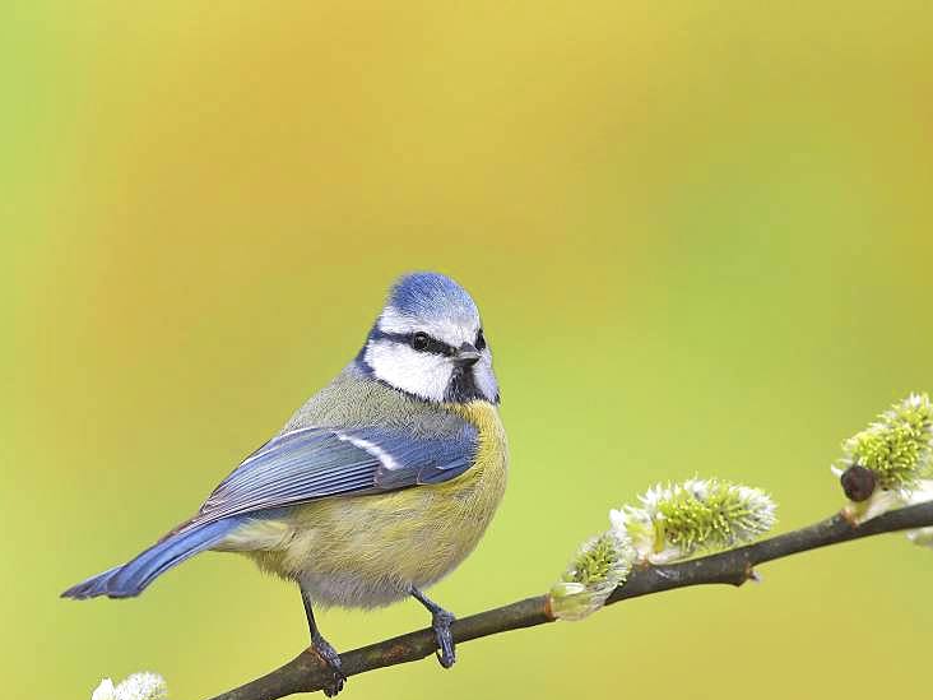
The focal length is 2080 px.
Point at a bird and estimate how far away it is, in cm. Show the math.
Position in the image: (365, 474)
Edges: (66, 597), (491, 356)
Apparent span = √((491 - 66)² + (597 - 356)²) = 489 px
Actual span ≈ 10.5 cm
Distance = focal length × actual span / apparent span = 2080 × 10.5 / 489 = 44.7 cm
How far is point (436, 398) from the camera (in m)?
0.482
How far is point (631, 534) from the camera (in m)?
0.344
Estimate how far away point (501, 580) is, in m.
0.550
